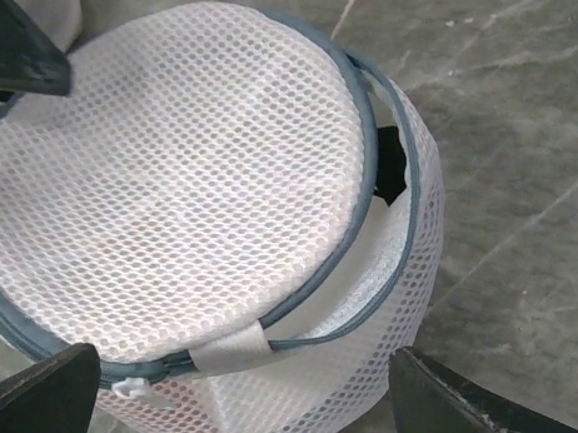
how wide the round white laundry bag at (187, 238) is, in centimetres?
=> 19.2 centimetres
